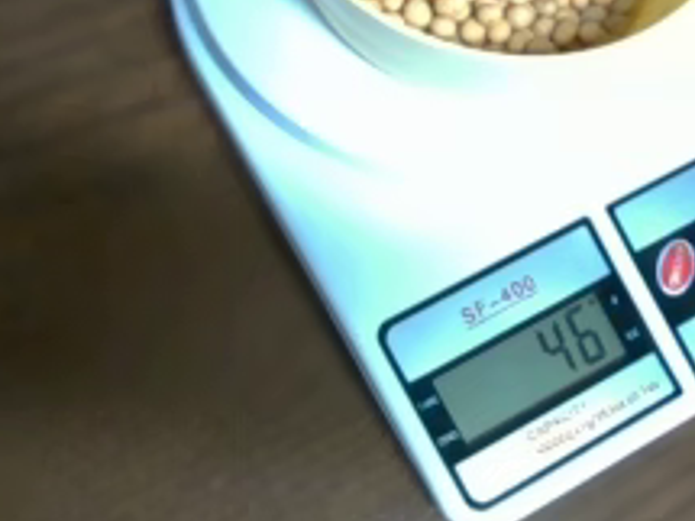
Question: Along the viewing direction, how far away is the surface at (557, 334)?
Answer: 27.9 centimeters

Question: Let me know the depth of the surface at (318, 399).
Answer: 28.9 centimeters

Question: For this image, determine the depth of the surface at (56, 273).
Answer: 29.7 centimeters

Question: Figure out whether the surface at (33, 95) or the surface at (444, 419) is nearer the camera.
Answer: the surface at (444, 419)

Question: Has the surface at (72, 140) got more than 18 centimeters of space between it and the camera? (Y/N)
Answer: Y

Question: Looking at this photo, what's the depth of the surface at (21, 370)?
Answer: 28.8 centimeters

